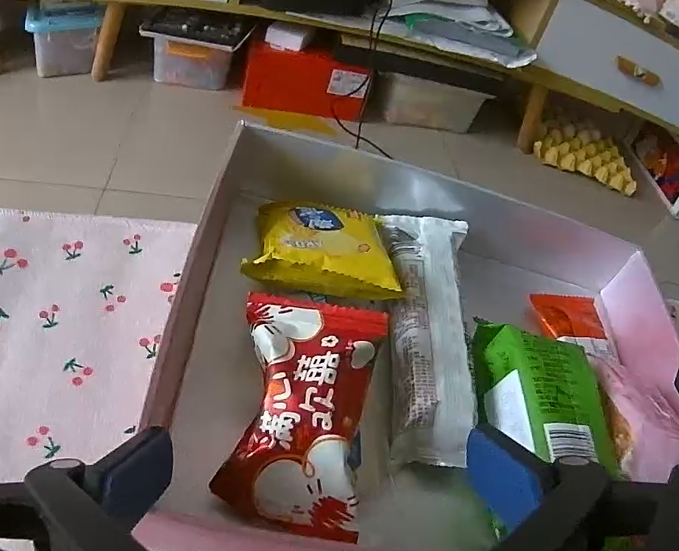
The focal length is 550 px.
Q: Say which is more distant from the camera: the spot at (390,23) or the spot at (101,515).
a. the spot at (101,515)
b. the spot at (390,23)
A: b
Q: Is the spot at (246,441) nearer the camera than the spot at (341,167), or is it the reverse?
a. the spot at (246,441)
b. the spot at (341,167)
A: a
Q: Q: distance between the spot at (101,515) and the spot at (390,23)?
a. 0.909 m
b. 0.417 m
A: a
Q: Between the spot at (146,248) and the spot at (215,2), which is at greater depth?
a. the spot at (146,248)
b. the spot at (215,2)
A: b
Q: is the spot at (351,429) further away than 0.12 m from cam
a. No
b. Yes
A: b
Q: The spot at (146,248) from the spot at (341,167), distance?
a. 0.105 m
b. 0.199 m
A: a
Q: Between the spot at (215,2) and the spot at (246,441), how far is it?
a. 1.717 m
b. 2.469 m
c. 1.194 m
d. 0.830 m
A: d
